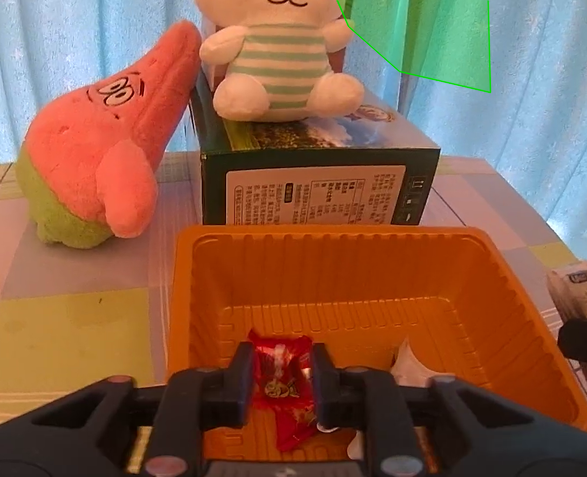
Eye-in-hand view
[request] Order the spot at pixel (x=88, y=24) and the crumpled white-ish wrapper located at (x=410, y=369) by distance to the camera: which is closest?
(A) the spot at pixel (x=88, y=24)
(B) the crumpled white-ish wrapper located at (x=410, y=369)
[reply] (B) the crumpled white-ish wrapper located at (x=410, y=369)
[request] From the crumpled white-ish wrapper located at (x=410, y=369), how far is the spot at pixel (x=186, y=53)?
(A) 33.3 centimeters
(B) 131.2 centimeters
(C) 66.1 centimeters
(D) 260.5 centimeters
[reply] (A) 33.3 centimeters
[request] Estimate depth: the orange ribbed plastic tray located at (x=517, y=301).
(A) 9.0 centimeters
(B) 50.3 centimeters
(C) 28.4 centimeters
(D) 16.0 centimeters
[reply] (C) 28.4 centimeters
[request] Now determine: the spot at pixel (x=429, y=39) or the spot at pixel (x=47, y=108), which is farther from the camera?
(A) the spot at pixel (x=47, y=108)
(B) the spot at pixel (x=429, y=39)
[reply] (B) the spot at pixel (x=429, y=39)
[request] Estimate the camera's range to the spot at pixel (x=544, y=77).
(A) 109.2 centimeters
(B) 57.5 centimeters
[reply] (B) 57.5 centimeters
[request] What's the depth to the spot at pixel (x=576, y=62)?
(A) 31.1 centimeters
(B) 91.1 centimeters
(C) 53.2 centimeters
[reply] (C) 53.2 centimeters
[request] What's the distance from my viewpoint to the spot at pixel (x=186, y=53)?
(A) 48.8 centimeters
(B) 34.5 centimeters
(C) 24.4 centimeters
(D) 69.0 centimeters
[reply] (B) 34.5 centimeters
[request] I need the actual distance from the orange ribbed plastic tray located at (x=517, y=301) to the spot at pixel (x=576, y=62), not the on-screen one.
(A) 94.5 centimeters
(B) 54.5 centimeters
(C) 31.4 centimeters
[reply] (B) 54.5 centimeters
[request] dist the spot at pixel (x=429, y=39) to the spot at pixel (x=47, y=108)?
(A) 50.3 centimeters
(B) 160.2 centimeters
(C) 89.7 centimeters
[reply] (A) 50.3 centimeters
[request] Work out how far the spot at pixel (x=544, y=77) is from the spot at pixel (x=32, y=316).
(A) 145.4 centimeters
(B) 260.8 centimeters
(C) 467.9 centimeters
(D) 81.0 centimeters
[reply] (D) 81.0 centimeters
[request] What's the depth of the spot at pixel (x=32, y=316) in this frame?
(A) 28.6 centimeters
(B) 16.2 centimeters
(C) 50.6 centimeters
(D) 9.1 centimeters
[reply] (A) 28.6 centimeters
